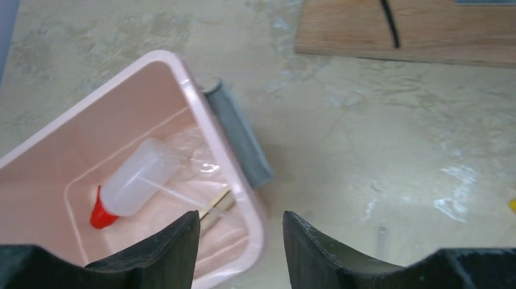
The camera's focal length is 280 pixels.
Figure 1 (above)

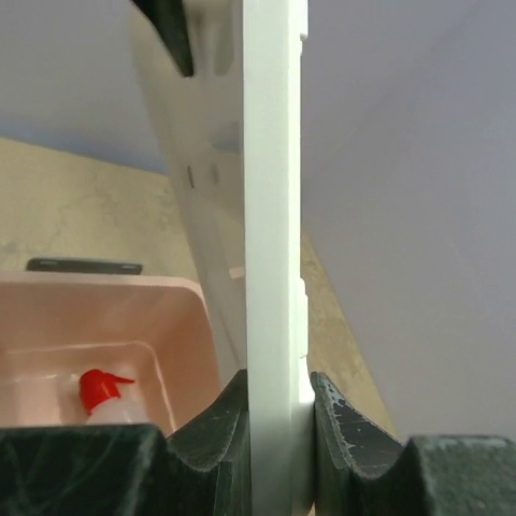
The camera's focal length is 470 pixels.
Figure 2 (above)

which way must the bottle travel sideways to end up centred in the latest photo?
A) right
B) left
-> A)
